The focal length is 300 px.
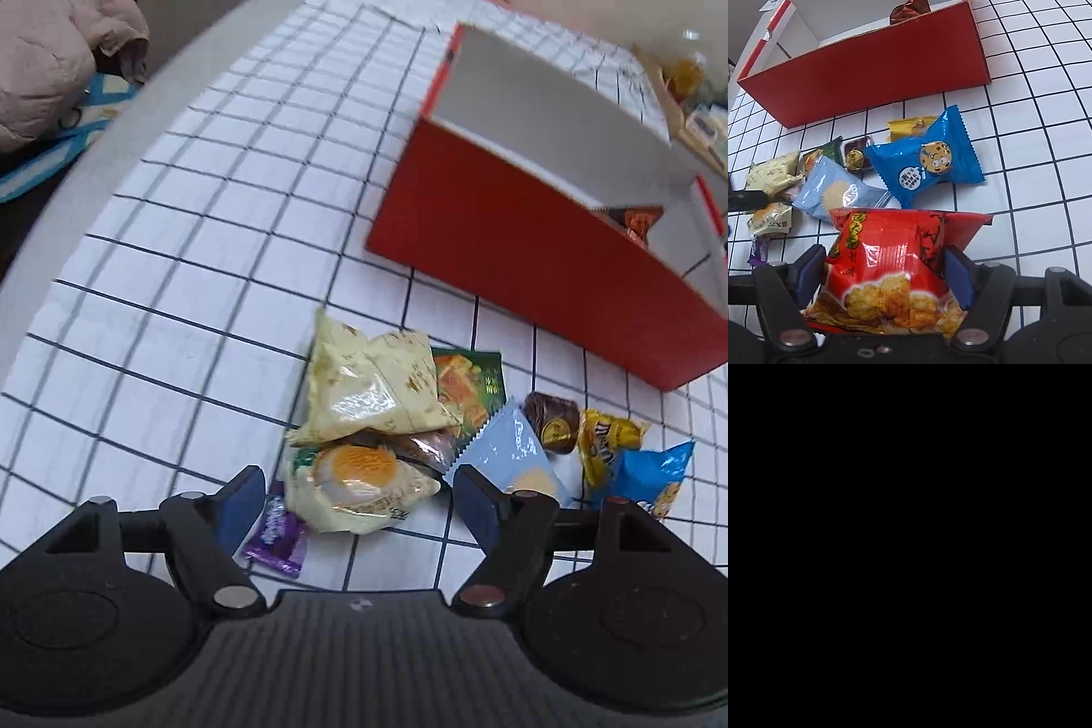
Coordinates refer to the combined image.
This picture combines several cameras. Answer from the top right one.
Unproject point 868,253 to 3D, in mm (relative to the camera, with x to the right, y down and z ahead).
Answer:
(-17, 30, 125)

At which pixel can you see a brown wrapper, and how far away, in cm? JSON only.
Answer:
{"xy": [910, 7], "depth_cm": 32.8}

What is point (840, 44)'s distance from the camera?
0.839 ft

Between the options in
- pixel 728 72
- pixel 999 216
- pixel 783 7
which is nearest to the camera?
pixel 999 216

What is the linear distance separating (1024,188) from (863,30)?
1.207 feet

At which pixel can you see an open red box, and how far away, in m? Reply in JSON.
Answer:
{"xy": [876, 71], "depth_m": 0.293}

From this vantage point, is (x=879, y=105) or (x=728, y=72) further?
(x=728, y=72)

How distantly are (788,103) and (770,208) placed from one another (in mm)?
136

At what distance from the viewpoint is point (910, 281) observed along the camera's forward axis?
115 mm

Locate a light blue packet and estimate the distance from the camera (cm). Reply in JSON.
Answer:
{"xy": [837, 195], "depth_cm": 27.6}

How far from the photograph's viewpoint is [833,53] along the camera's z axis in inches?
10.53

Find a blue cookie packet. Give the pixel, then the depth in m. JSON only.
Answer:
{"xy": [926, 164], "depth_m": 0.242}

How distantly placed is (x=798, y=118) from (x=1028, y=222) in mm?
304

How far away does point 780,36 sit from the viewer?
0.376 meters

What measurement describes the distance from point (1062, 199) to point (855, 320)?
0.193 metres

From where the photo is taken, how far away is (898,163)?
0.816 feet

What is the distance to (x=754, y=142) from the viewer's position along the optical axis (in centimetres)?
41.2

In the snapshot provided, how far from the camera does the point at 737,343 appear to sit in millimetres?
48

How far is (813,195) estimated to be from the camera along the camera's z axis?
0.287 meters

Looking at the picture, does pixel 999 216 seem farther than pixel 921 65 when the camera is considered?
No

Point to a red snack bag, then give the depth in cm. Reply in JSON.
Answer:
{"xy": [892, 269], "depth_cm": 11.9}

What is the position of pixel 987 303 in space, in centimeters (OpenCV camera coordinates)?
(2.0, 3.2, 7.2)
